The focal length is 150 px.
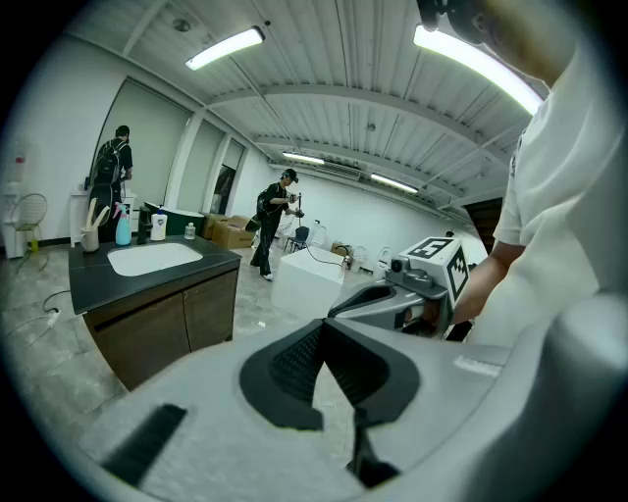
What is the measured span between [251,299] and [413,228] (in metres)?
4.856

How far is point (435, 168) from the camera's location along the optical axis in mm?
2365

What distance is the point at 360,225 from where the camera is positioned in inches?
181.89

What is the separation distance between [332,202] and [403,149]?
2706mm

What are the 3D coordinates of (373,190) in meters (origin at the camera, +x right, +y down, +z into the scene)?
(1.722, -1.792, 4.231)

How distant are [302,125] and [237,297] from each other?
3.438m

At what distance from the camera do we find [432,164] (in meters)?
2.294

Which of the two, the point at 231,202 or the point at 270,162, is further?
the point at 270,162

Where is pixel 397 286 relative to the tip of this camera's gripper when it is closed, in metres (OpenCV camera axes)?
(0.098, -0.003, 0.068)

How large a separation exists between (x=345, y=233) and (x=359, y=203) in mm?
1080

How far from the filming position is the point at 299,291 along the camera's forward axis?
1682 millimetres

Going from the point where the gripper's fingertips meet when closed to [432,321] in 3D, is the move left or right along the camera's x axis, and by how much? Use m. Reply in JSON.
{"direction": "right", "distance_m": 0.132}

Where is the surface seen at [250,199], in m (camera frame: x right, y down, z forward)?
(-2.243, -1.663, 4.608)

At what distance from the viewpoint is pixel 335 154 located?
3147mm

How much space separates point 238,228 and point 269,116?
2526mm

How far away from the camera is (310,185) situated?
187.97 inches

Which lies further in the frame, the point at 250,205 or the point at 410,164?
the point at 250,205

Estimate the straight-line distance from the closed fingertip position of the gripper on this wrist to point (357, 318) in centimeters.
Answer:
4.7

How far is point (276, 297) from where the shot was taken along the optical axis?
1.766 meters

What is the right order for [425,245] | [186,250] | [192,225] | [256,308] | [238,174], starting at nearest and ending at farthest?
[425,245] < [186,250] < [192,225] < [256,308] < [238,174]

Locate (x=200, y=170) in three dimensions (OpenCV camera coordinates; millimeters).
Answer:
(-2761, -1868, 2725)

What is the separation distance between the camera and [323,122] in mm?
2320

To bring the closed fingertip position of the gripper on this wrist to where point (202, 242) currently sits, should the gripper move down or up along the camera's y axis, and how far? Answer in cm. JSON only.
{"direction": "up", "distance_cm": 9.4}

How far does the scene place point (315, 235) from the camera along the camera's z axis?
486.5 centimetres

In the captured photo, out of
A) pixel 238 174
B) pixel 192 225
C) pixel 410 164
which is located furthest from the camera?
pixel 238 174

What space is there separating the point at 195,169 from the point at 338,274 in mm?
3814

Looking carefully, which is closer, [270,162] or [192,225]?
[192,225]
